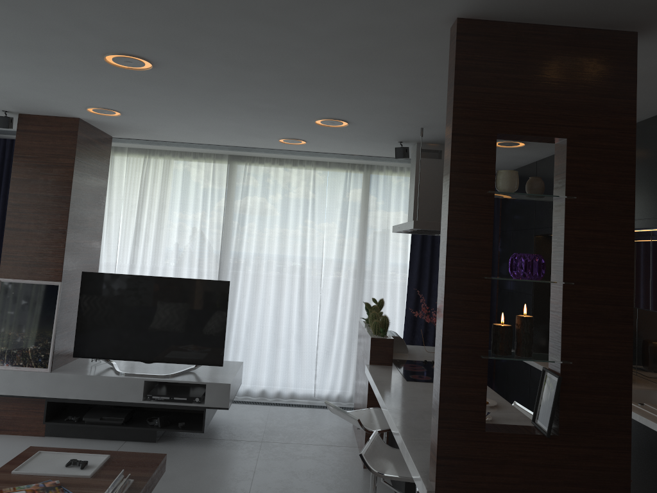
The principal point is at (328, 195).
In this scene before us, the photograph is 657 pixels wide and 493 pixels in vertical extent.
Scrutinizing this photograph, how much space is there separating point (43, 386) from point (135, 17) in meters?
3.30

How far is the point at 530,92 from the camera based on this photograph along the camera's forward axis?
2.22 m

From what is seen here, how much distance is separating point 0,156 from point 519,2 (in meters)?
5.75

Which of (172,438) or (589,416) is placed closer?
(589,416)

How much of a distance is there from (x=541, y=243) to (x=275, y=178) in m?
2.78

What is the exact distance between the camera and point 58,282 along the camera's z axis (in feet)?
14.9

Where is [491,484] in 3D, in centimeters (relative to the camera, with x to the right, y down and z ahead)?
(60, 106, 207)

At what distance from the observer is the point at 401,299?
6.09 meters

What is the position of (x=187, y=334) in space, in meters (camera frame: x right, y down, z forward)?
(-1.17, 1.15, 4.70)

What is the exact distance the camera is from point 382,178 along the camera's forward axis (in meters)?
6.26

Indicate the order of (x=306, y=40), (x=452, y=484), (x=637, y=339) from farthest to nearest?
(x=637, y=339)
(x=306, y=40)
(x=452, y=484)

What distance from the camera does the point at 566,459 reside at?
2093 mm

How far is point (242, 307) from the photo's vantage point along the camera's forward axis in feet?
19.8

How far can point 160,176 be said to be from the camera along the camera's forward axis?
6.21 m

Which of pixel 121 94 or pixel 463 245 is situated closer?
pixel 463 245

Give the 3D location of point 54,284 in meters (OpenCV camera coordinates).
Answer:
(-2.20, 0.71, 4.54)

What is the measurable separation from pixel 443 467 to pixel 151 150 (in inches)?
196

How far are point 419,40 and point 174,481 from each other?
3.23 metres

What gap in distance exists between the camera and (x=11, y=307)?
4508 mm

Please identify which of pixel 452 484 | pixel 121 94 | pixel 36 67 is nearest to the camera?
pixel 452 484

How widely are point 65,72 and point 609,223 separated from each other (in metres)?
3.03

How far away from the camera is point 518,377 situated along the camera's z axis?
5.32m

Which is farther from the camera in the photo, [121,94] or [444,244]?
[121,94]
